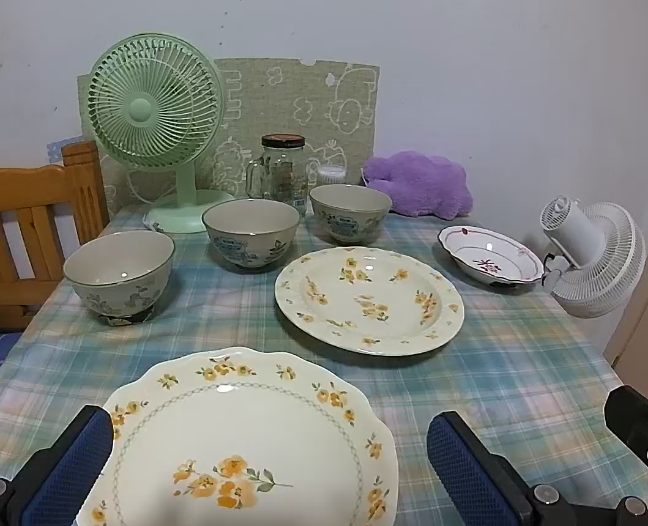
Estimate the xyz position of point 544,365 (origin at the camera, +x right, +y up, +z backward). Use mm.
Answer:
(252, -106, -360)

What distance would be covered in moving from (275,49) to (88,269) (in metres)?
0.512

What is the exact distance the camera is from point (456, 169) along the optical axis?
28.09 inches

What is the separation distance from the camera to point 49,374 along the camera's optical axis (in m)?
0.276

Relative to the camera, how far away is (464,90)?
69.4cm

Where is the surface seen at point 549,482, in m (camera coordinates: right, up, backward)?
(0.195, -0.170, -0.230)

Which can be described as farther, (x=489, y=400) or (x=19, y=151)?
(x=19, y=151)

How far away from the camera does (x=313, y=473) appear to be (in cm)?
22.8

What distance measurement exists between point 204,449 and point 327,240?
0.392m

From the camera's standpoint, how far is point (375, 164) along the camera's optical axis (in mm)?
707

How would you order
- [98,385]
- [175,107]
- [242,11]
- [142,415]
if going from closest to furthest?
[142,415] → [98,385] → [175,107] → [242,11]

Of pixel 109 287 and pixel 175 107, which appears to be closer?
pixel 109 287

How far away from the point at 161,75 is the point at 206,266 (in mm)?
267

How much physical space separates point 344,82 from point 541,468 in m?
0.676

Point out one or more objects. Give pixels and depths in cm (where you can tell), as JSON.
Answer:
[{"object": "purple plush", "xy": [418, 183], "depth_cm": 68.5}, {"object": "green fan", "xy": [153, 100], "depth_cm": 43.0}, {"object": "glass jar", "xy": [282, 170]}, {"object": "red flower", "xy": [489, 266]}, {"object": "round yellow-flowered plate", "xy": [369, 302], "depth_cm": 42.9}]

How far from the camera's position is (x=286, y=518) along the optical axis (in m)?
0.196

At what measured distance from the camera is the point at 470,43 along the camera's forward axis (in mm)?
645

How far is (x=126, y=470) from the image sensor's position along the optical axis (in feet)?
0.659
